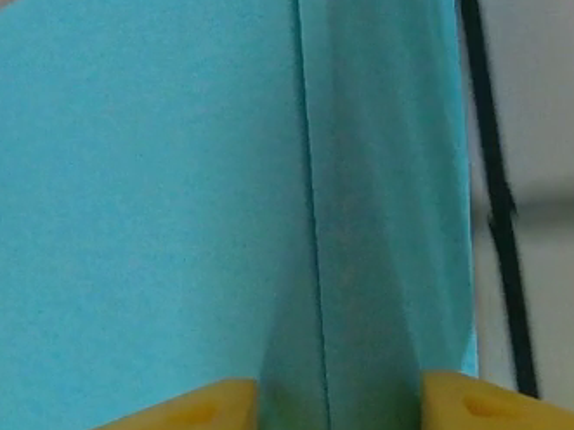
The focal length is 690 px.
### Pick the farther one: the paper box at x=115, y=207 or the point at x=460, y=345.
the paper box at x=115, y=207

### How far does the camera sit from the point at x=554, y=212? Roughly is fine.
0.09 meters

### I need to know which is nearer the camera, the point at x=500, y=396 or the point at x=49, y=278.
the point at x=500, y=396

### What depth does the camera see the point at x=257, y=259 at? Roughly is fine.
0.09 meters

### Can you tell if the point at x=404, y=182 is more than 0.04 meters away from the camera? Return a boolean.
true

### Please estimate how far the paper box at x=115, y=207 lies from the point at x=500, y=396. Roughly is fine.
0.08 meters

